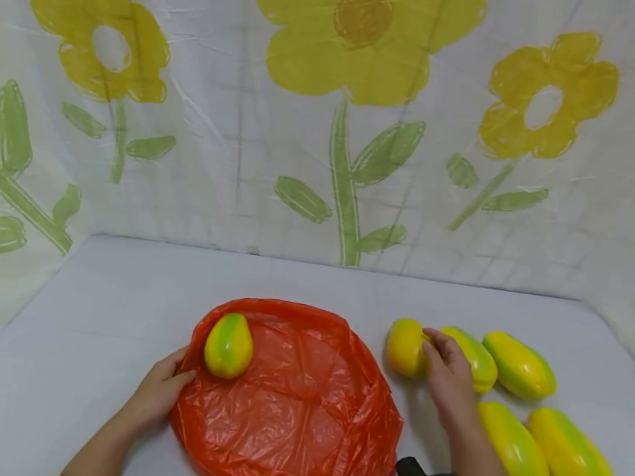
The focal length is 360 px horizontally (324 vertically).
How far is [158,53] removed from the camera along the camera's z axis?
1.530 ft

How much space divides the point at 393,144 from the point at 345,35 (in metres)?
0.181

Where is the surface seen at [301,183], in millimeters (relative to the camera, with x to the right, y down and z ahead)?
(-27, -102, 611)

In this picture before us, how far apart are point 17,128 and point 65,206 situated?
17.3 cm

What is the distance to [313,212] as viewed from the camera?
0.650m

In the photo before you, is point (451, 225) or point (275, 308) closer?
point (275, 308)

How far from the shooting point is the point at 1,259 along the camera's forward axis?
0.549 m

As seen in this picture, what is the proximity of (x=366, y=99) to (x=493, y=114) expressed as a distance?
6.71 inches

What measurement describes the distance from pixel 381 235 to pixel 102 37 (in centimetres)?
55.0

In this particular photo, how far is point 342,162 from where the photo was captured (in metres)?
0.590

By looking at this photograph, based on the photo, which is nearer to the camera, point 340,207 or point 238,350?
point 238,350

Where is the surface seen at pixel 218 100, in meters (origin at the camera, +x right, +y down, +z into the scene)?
(-0.149, -0.232, 0.527)

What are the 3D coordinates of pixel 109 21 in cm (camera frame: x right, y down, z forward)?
(-26.8, -31.3, 43.1)

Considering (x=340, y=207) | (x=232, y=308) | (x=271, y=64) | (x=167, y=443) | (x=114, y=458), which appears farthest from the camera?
(x=340, y=207)

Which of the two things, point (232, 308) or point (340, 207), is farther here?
point (340, 207)

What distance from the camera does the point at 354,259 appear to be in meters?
0.732

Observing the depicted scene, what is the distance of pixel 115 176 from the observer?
58.6 centimetres

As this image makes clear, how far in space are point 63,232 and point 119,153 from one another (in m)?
0.197

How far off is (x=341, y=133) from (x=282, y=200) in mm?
166

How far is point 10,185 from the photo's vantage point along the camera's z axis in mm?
449

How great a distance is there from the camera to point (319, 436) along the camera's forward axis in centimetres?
46.7

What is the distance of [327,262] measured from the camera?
73.5 cm

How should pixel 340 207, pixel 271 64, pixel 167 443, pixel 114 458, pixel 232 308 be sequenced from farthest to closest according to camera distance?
1. pixel 340 207
2. pixel 232 308
3. pixel 271 64
4. pixel 167 443
5. pixel 114 458
